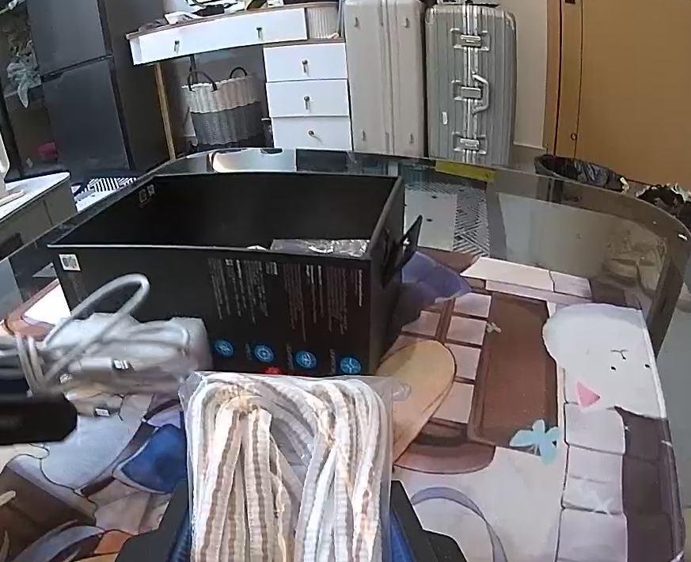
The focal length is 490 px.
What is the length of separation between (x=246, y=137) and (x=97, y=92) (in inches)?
31.20

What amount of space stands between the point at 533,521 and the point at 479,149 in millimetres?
1847

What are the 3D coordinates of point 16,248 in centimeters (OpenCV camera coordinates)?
(-73.0, -10.8, 91.5)

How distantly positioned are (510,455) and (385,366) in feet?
0.270

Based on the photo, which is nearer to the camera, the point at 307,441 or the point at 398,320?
the point at 307,441

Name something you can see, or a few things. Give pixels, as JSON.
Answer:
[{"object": "bagged rope", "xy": [290, 510]}]

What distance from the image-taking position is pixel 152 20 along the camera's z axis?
6.964ft

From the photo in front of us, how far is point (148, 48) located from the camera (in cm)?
193.1

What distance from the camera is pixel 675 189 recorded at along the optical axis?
195.4cm

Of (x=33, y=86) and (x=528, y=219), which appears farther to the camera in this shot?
(x=33, y=86)

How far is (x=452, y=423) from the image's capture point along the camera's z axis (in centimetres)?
21.6

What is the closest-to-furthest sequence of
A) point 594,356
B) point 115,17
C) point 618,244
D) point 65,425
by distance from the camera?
point 65,425, point 594,356, point 618,244, point 115,17

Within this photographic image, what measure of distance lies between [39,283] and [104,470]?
0.820 ft

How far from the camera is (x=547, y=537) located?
0.523 feet

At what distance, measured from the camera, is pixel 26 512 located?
0.163 metres

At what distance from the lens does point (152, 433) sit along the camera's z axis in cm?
20.9

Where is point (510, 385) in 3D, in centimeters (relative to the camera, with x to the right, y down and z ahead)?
(8.6, 5.1, 23.8)

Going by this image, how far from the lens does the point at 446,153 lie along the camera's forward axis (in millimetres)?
1905
